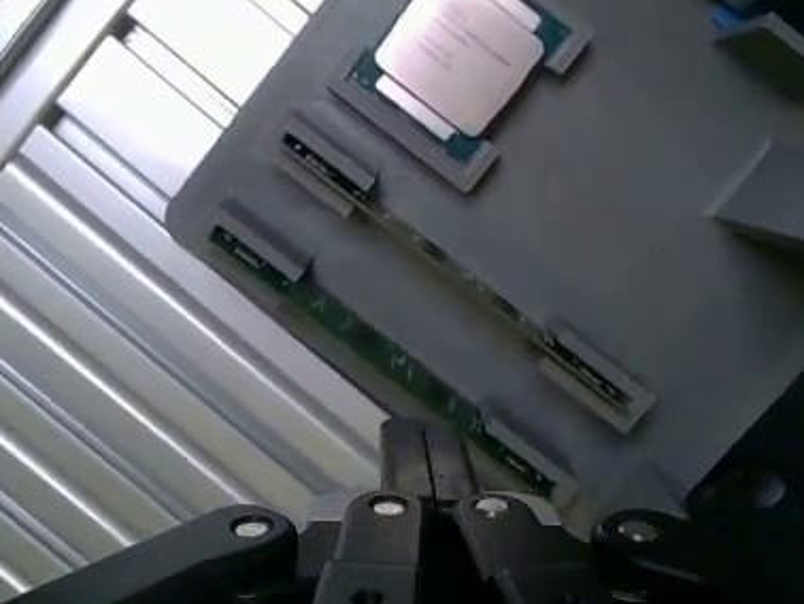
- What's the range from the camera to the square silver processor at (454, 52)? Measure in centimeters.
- 26.0 cm
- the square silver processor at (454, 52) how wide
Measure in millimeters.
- 42 mm
